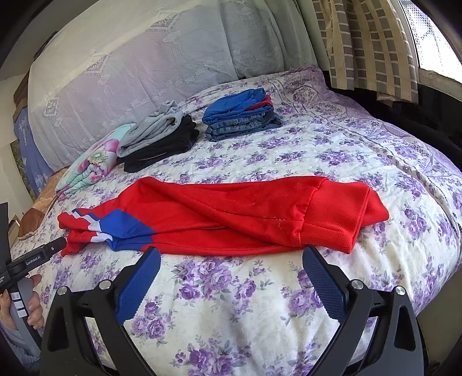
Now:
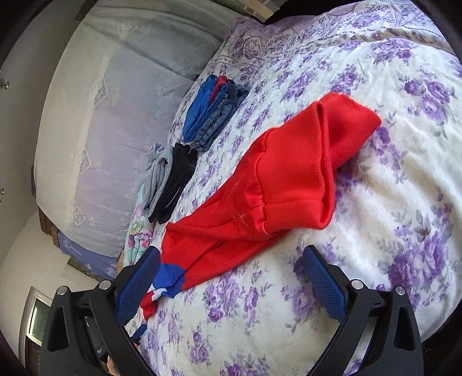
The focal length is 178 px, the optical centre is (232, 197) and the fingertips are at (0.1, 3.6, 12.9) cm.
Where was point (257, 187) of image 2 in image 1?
[304, 208]
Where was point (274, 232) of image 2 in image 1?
[305, 243]
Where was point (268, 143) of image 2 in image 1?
[324, 186]
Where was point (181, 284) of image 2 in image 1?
[141, 243]
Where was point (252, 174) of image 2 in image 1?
[306, 198]
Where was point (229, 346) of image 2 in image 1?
[199, 329]
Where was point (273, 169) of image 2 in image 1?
[326, 205]
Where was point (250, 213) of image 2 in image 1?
[292, 222]
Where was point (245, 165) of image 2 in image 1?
[290, 186]
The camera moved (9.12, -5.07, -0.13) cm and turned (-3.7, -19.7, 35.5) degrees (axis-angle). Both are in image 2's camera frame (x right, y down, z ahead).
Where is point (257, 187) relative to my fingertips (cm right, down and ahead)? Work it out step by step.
Same point in image 1: (304, 208)
Lens distortion: small
With the camera's turn undone = (304, 208) rotated by (3.7, 19.7, -35.5) degrees = (374, 122)
Shift in x = 374 - 257 = 117 px
Pixels from centre = 374 - 232 = 142 px
Depth = (focal length * move right - pixels from centre * move ahead) / shift = (178 * 9.12 - 142 * (-0.13)) / 117 = (1623.36 - (-18.46)) / 117 = 1641.82 / 117 = 14.0 cm
Right of the camera = (x - centre x) * depth / focal length = (257 - 232) * 14.0 / 178 = 2.0 cm
Down from the camera = (y - centre y) * depth / focal length = (187 - 197) * 14.0 / 178 = -0.8 cm
From the fingertips = (right, down, depth) - fingertips = (2.0, -0.8, 14.0) - (0.1, 3.6, 12.9) = (1.9, -4.4, 1.1) cm
Is that point where the fingertips would close? no
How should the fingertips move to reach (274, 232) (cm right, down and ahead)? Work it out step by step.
Same point in image 1: (305, 243)
Lens distortion: too large to triangulate
Depth by eye ~ 11.9 cm
Right of the camera = (x - centre x) * depth / focal length = (274 - 232) * 11.9 / 178 = 2.8 cm
Down from the camera = (y - centre y) * depth / focal length = (232 - 197) * 11.9 / 178 = 2.3 cm
From the fingertips = (right, down, depth) - fingertips = (2.8, 2.3, 11.9) - (0.1, 3.6, 12.9) = (2.7, -1.3, -1.0) cm
Is that point where the fingertips would close? maybe
